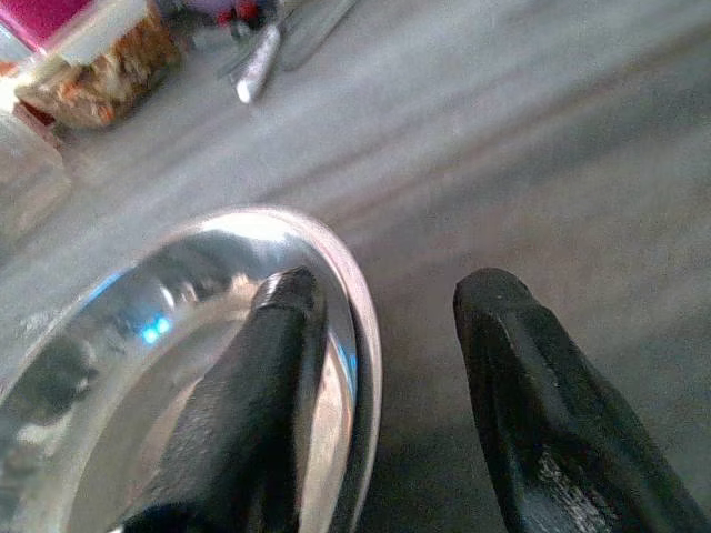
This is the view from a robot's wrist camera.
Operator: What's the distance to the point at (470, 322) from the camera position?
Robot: The scene depth at the point at (470, 322) is 90 millimeters.
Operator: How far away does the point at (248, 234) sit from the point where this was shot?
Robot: From the lens, the point at (248, 234) is about 163 millimeters away.
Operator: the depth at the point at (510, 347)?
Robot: The camera is separated from the point at (510, 347) by 70 millimeters.
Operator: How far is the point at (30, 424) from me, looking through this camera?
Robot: Along the camera's viewing axis, the point at (30, 424) is 162 millimeters out.
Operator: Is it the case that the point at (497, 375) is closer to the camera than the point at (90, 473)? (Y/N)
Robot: Y
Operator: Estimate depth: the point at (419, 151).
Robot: The distance between the lens and the point at (419, 151) is 154 millimeters.
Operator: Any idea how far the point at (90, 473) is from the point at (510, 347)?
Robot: A string stretched from the point at (90, 473) to the point at (510, 347) would measure 165 millimeters.
